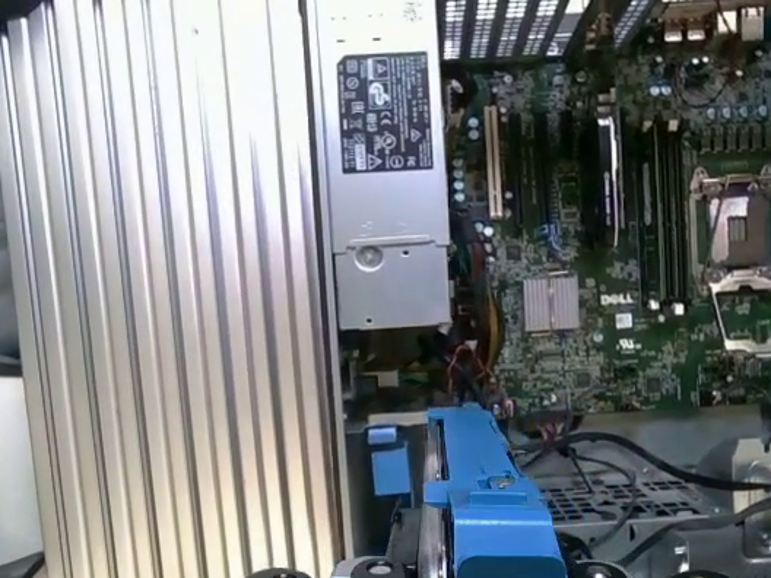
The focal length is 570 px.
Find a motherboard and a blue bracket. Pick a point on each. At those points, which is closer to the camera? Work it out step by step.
Motherboard: at (650, 207), depth ≈ 45.8 cm
Blue bracket: at (387, 444), depth ≈ 33.7 cm
Compare the depths: 33.7 < 45.8
Closer: blue bracket
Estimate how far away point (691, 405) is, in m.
0.474
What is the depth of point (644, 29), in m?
0.441
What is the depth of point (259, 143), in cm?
48.0
